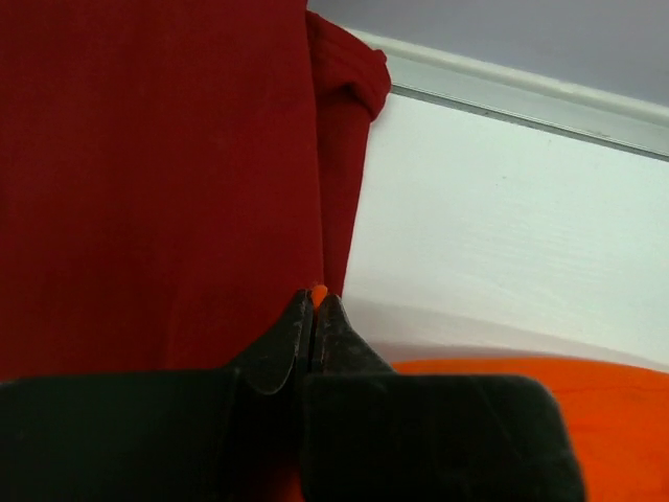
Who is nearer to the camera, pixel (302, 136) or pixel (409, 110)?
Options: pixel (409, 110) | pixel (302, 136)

pixel (302, 136)

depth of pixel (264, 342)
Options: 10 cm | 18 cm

10 cm

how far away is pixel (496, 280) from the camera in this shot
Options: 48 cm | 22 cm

22 cm

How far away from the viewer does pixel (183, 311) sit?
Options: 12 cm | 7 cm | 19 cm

19 cm

